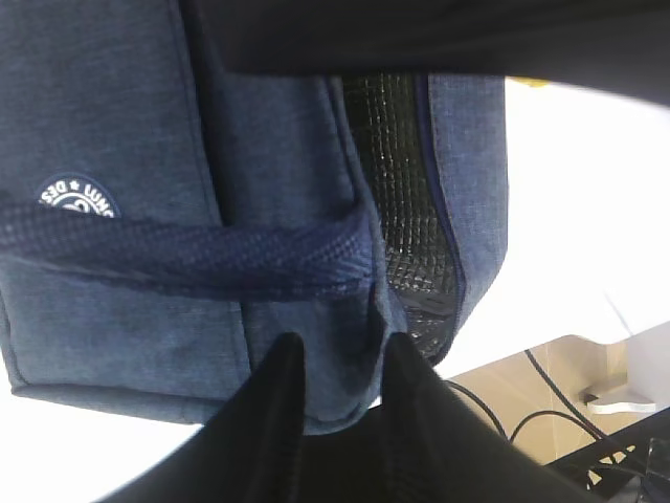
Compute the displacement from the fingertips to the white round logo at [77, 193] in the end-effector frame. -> Left by 8.9 centimeters, up by 2.3 centimeters and forward by 6.5 centimeters.
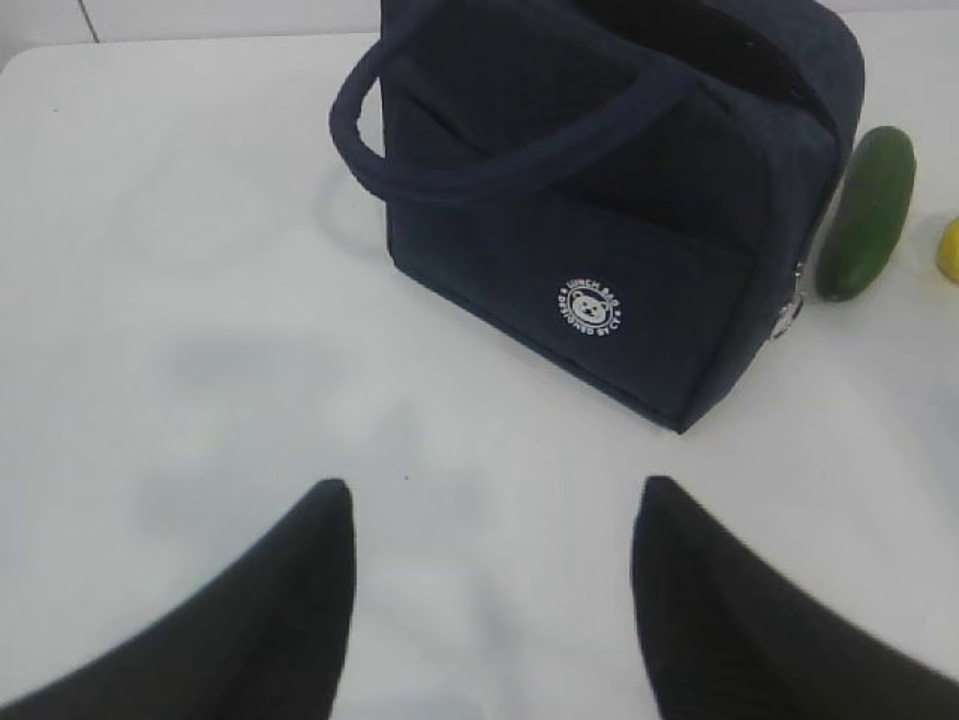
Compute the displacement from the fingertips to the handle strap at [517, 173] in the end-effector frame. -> Right by 1.0 centimeters, up by 3.3 centimeters and forward by 16.4 centimeters.
